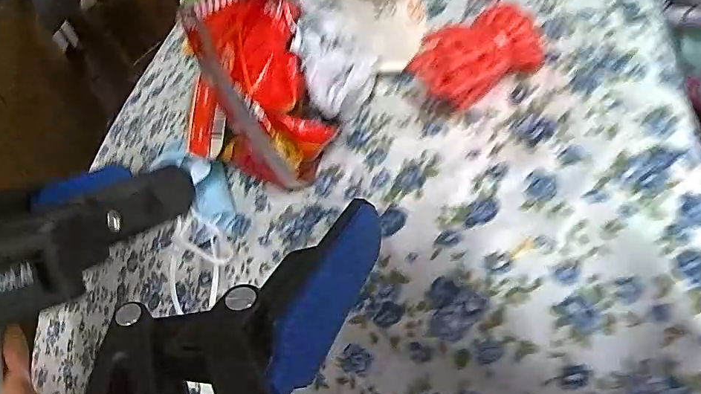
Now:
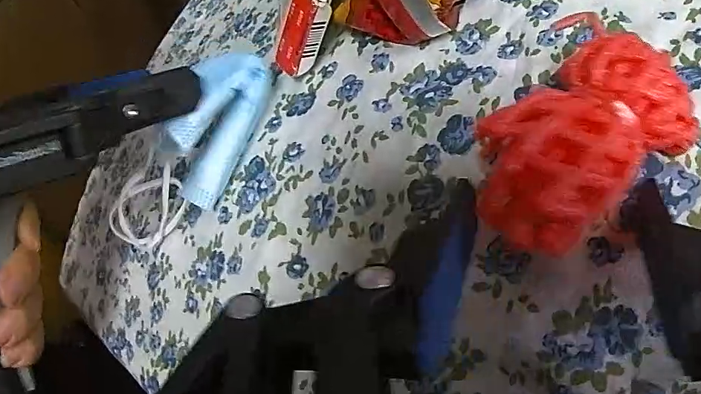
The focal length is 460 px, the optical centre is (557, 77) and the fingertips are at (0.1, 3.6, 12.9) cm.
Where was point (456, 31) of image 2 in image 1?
[314, 178]
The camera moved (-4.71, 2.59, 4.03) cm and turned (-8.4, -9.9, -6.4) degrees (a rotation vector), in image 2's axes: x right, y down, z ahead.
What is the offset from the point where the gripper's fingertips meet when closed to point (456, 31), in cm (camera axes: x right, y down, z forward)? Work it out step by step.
Match in image 1: (314, 178)
Lens distortion: too large to triangulate
Depth ≈ 19.2 cm
Right of the camera = (x - centre x) × depth / focal length = (456 - 557) × 19.2 / 460 = -4.2 cm
Down from the camera = (y - centre y) × depth / focal length = (31 - 77) × 19.2 / 460 = -1.9 cm
Offset = (right, down, depth) - fingertips = (-4.2, -1.9, 19.2) - (0.1, 3.6, 12.9) = (-4.3, -5.5, 6.3) cm
Is that point where the fingertips would close? no
